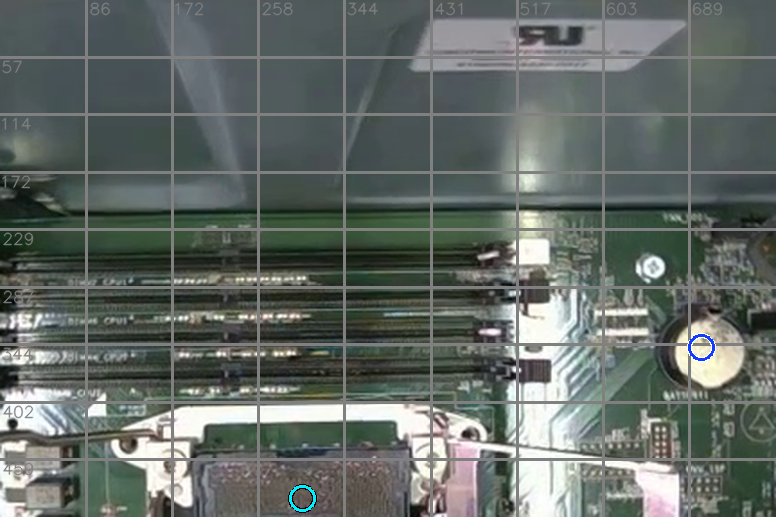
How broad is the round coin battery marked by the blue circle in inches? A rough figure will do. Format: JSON {"value_in": 1}
